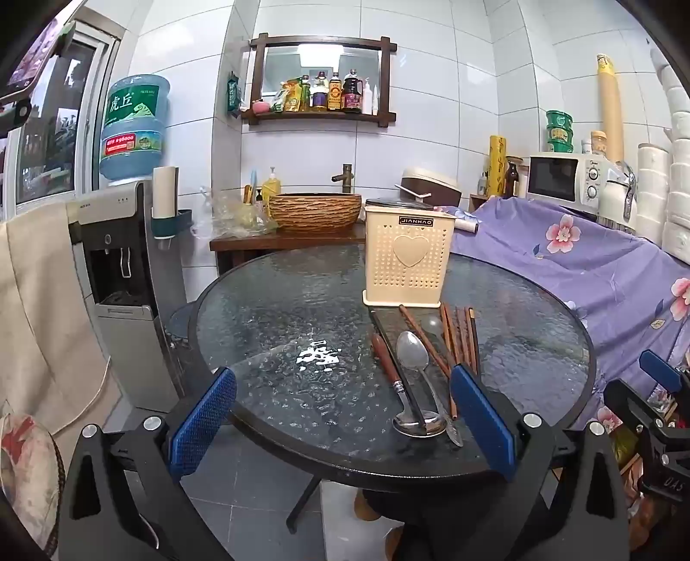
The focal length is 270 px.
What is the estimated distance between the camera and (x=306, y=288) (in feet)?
1.641

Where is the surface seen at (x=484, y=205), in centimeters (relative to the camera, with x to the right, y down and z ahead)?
(70.8, -42.8, 115.4)

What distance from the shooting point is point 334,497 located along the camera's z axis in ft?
2.150

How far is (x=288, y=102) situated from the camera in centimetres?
100.5

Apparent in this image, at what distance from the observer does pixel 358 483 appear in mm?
166

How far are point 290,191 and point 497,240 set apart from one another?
3.244 feet

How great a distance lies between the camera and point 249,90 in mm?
1000

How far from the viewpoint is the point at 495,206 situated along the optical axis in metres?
1.095

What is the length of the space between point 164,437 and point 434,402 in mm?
234

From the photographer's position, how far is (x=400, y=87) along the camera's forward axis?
108.6cm

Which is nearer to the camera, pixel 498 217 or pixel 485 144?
pixel 498 217

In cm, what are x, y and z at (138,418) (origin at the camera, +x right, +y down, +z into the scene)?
(-92.9, 57.5, 81.2)

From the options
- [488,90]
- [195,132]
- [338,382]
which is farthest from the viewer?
[488,90]

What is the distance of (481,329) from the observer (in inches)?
14.37

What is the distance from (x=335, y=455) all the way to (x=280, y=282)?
39.4cm

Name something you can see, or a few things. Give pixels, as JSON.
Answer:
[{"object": "wall mirror", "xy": [321, 61]}, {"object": "glass table", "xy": [268, 302]}]

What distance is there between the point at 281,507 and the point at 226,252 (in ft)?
3.084

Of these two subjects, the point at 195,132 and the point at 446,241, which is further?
the point at 195,132
